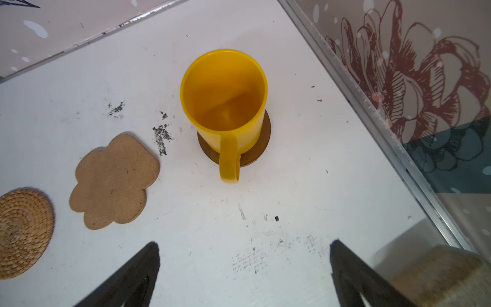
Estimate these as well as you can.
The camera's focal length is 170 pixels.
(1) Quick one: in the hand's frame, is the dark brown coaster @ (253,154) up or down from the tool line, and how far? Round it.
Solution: down by 1 inch
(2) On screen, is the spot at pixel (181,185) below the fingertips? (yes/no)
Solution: no
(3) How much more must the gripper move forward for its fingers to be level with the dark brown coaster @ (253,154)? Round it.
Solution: approx. 6 inches
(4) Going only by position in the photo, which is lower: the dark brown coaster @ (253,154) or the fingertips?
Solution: the fingertips
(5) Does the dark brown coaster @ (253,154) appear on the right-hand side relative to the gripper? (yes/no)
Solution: yes
